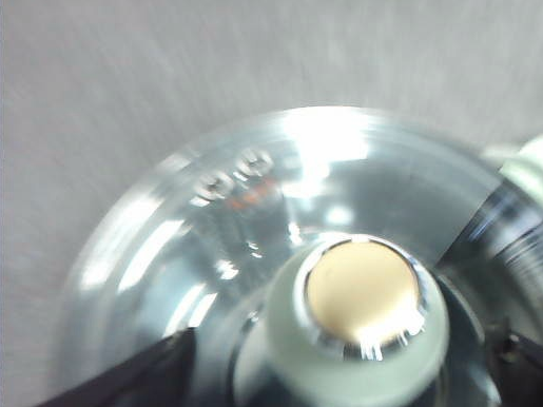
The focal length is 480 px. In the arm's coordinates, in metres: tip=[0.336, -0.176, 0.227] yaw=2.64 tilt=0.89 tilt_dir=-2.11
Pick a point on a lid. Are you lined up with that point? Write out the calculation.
Lid: pixel (340, 252)
Spot straight below the gripper: (336, 381)
Error right in the image ≈ 0.000 m
Error up in the image ≈ 0.039 m
Image right, in the arm's axes = (cos(yaw), sin(yaw)) = (cos(2.64), sin(2.64)) = (-0.877, 0.481)
Image up, in the arm's axes = (-sin(yaw), cos(yaw)) = (-0.481, -0.877)
Move = error right · image right + error up · image up = 0.000 · (-0.877, 0.481) + 0.039 · (-0.481, -0.877) = (-0.019, -0.034) m
Goal = tip + move = (0.336, -0.176) + (-0.019, -0.034) = (0.317, -0.210) m
Length of the move = √((-0.019)² + (-0.034)²) = 0.039 m
Lined up (within 0.02 m)? 0.039 ≥ 0.02, so no
